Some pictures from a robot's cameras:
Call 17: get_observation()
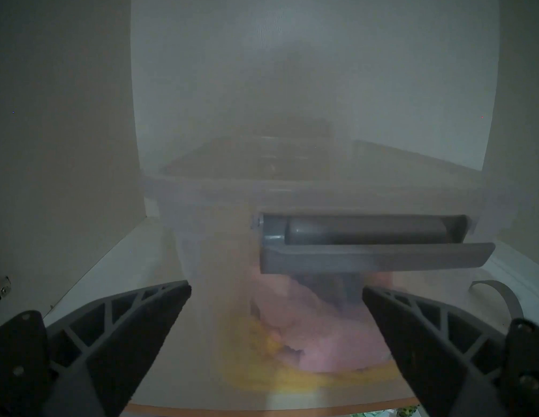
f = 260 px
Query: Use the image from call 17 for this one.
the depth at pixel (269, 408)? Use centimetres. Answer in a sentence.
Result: From the look of it, pixel (269, 408) is 22.1 cm from the camera.
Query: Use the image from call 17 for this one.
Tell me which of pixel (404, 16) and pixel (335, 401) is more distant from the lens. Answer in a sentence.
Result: Given pixel (404, 16) and pixel (335, 401), the farther one from the lens is pixel (404, 16).
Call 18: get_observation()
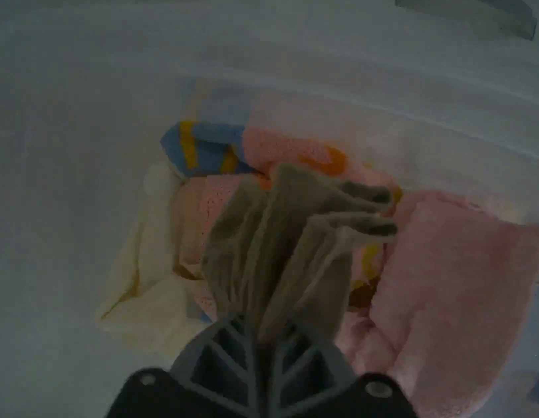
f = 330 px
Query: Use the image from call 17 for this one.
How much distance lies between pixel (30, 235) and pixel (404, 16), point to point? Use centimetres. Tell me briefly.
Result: Pixel (30, 235) and pixel (404, 16) are 87.0 cm apart.
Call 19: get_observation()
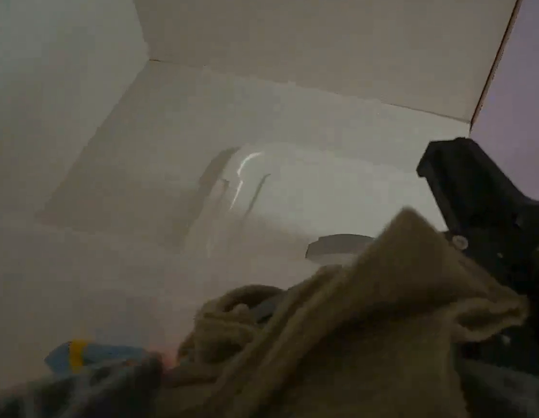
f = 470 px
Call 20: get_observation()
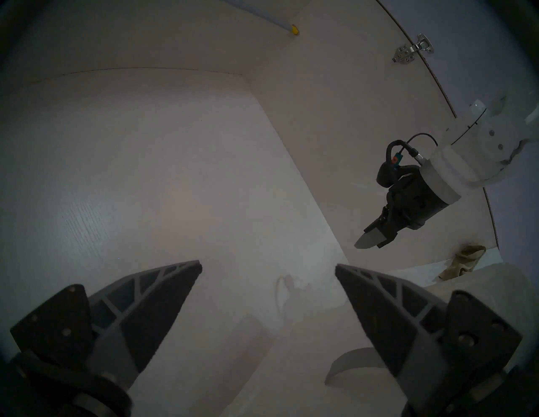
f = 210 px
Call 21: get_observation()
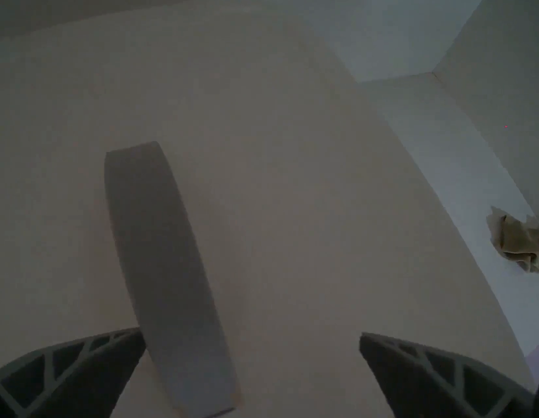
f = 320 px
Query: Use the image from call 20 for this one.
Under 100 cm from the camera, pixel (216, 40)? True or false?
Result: true
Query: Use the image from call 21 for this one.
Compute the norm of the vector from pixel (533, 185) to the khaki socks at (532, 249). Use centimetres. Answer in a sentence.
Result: The 3D distance between pixel (533, 185) and the khaki socks at (532, 249) comes to 14.7 cm.
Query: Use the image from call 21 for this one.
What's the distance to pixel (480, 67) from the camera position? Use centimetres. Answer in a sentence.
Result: From where the picture was taken, pixel (480, 67) is about 55.3 cm away.
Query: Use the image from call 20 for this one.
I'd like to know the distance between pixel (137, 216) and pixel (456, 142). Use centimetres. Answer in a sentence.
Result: The segment joining pixel (137, 216) and pixel (456, 142) has a length of 52.2 cm.
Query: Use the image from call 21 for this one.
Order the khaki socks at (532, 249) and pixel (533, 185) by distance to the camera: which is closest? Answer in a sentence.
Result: From the camera's viewpoint, the closer of the khaki socks at (532, 249) and pixel (533, 185) is the khaki socks at (532, 249).
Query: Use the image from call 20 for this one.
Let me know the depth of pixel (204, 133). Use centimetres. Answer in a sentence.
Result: From the look of it, pixel (204, 133) is 54.7 cm from the camera.
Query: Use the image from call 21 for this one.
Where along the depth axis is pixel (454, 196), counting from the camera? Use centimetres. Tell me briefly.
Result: The distance from the camera to pixel (454, 196) is 49.9 cm.
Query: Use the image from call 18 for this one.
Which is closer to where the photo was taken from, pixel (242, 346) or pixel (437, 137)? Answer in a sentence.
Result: Between pixel (242, 346) and pixel (437, 137), the lens is nearest to pixel (242, 346).
